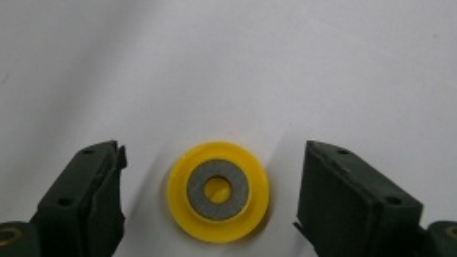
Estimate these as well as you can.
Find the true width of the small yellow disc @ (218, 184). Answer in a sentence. To grasp the small yellow disc @ (218, 184), the gripper must open about 3.0 centimetres.
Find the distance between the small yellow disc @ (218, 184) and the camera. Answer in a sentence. In this image, the depth of the small yellow disc @ (218, 184) is roughly 11.1 centimetres.
